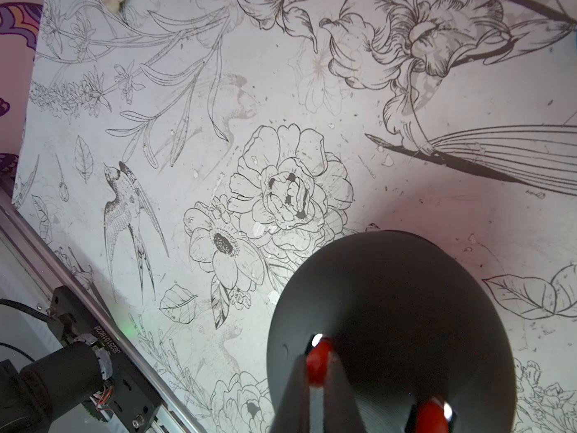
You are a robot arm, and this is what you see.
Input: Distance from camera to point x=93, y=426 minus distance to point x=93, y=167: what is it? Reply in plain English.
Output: By about 3.0 inches.
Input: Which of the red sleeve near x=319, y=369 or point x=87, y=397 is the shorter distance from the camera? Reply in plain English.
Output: The red sleeve near x=319, y=369 is the nearer one.
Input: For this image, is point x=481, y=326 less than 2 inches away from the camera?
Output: no
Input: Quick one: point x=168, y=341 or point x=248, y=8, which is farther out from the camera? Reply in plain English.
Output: Point x=168, y=341 is more distant.
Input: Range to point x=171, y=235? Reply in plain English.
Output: Approximately 11.6 inches.
